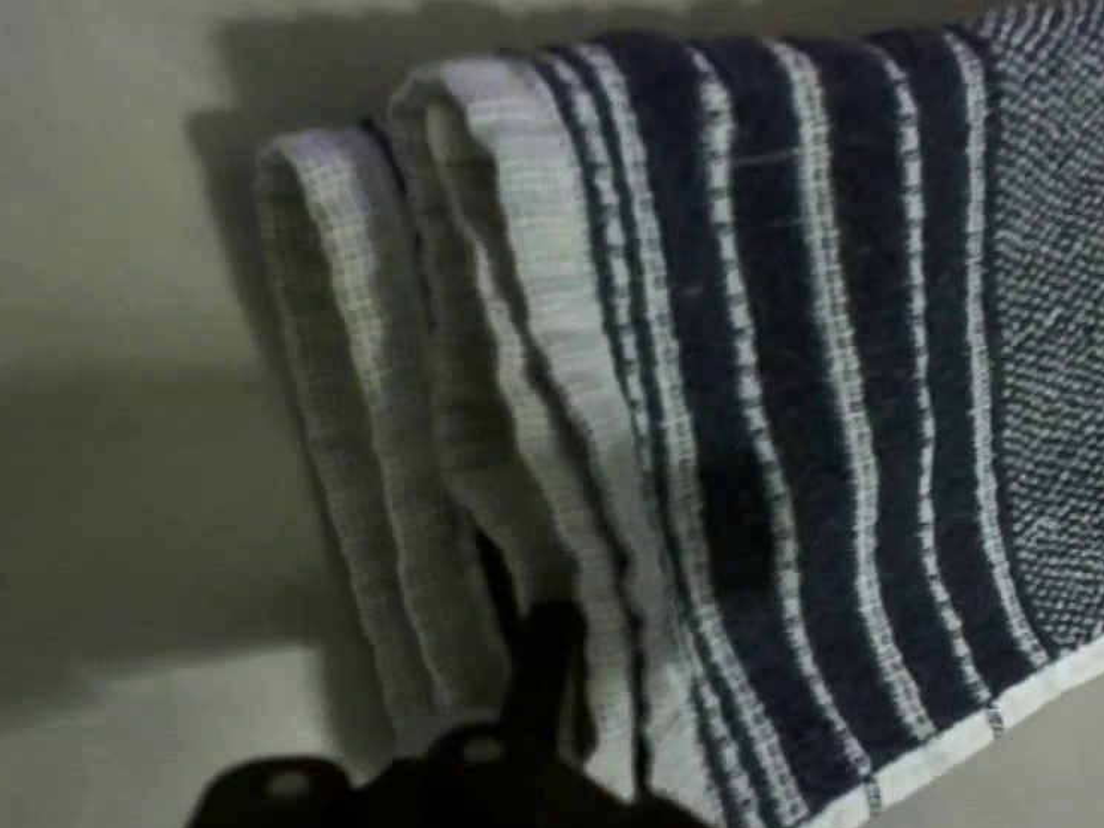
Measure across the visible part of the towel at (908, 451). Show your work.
Physical size ≈ 13.6 cm
Edges: (873, 35), (936, 778)
Size in pixels = √((936 - 873)² + (778 - 35)²) = 746 px
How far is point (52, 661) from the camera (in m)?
0.158
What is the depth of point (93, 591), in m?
0.160
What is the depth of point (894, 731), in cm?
20.6
